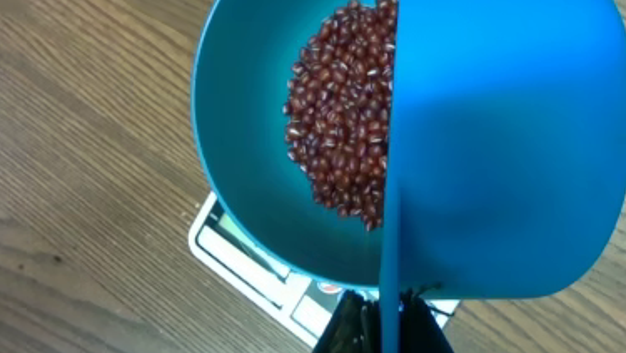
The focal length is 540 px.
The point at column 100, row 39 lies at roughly 384 millimetres from the camera.
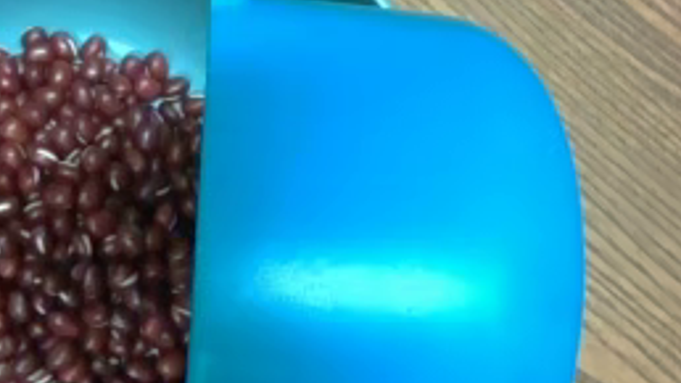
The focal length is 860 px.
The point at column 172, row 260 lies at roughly 198 millimetres from the camera.
